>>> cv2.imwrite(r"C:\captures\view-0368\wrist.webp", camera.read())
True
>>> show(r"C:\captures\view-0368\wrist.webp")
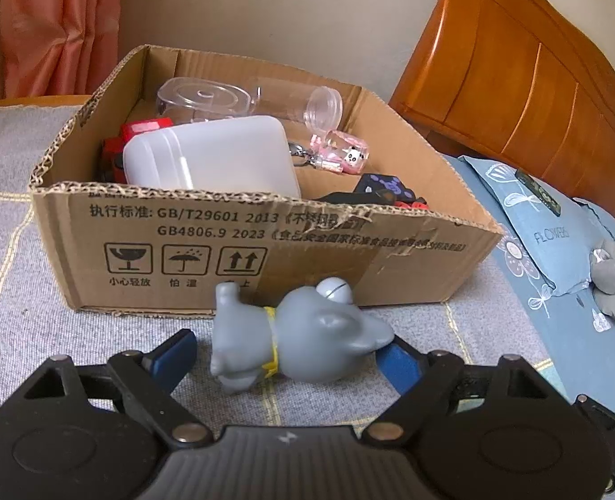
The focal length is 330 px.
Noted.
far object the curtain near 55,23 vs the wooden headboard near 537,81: The wooden headboard.
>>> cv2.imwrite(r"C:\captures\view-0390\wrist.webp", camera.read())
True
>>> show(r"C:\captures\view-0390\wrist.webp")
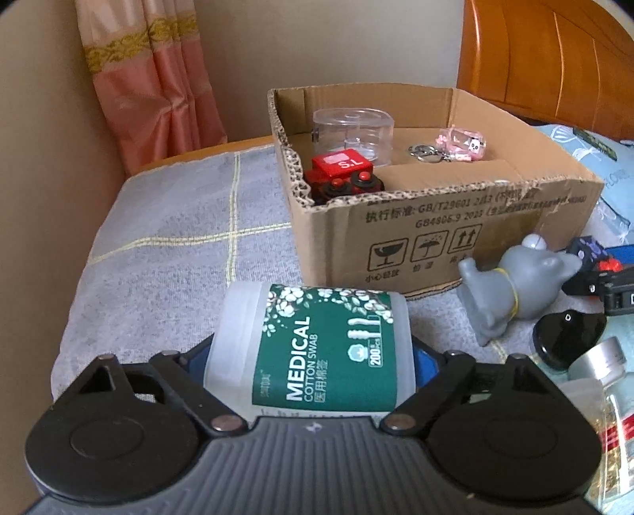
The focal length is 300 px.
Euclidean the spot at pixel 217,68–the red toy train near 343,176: 75.1 cm.
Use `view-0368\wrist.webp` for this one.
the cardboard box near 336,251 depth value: 15.3 cm.
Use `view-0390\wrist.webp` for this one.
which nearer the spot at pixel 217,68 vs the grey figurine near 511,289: The grey figurine near 511,289.
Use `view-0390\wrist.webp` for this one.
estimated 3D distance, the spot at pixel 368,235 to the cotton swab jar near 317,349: 5.4 cm.
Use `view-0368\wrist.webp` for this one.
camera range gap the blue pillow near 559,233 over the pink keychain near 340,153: 33.7 cm.
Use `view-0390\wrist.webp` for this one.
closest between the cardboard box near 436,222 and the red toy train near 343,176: The cardboard box.
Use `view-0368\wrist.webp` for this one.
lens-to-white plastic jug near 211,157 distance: 14.7 cm.
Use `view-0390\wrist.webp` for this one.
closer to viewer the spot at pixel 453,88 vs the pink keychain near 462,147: The pink keychain near 462,147.
